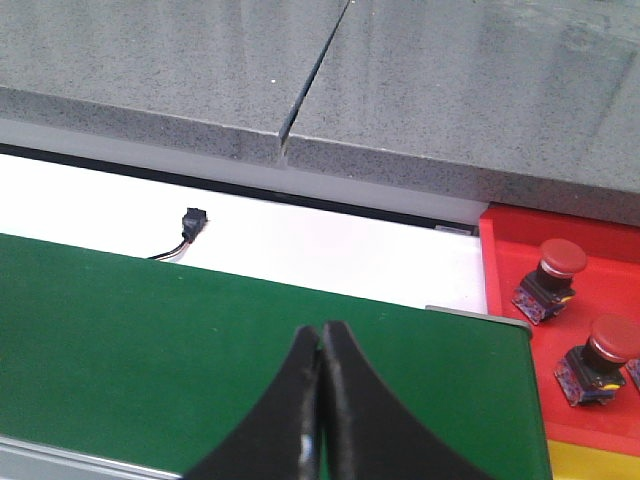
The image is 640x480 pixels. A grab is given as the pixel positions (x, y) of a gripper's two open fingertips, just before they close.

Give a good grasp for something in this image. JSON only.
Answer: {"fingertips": [[518, 261], [585, 294]]}

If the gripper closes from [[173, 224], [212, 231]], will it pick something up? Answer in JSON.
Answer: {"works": true}

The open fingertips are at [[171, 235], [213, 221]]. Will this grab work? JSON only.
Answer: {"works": false, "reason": "blocked"}

